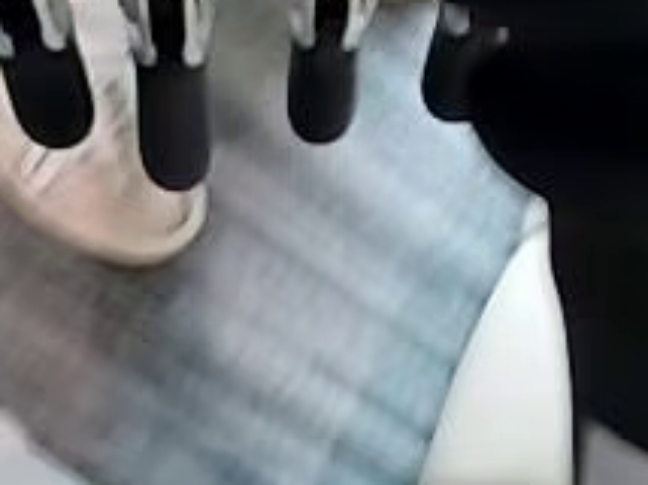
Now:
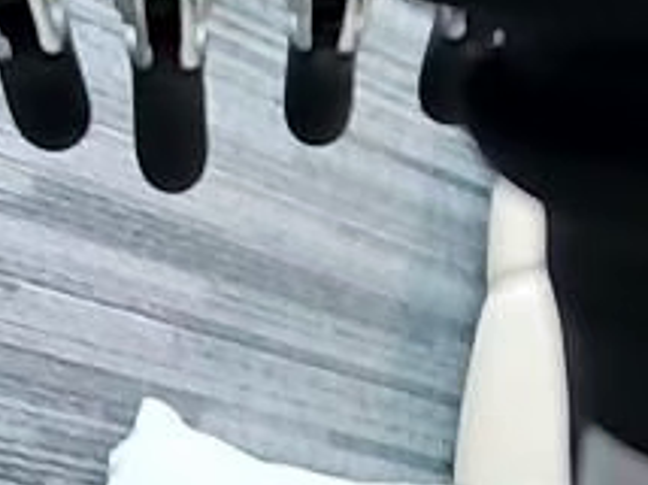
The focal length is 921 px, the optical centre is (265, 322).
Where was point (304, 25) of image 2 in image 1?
on the gripper
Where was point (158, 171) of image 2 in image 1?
on the gripper
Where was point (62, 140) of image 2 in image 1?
on the gripper
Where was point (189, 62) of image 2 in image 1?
on the gripper
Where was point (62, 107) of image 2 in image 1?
on the gripper
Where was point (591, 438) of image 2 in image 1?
on the gripper
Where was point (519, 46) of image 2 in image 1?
on the gripper
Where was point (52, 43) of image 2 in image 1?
on the gripper
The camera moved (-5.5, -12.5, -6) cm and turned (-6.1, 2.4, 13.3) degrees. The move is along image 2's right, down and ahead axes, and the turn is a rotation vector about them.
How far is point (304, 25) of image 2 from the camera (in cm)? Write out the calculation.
In image 1: it moves with the camera, so can't triangulate
Estimated depth ≈ 16.5 cm
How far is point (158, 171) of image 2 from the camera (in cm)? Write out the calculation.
In image 1: it moves with the camera, so can't triangulate
Estimated depth ≈ 18.6 cm
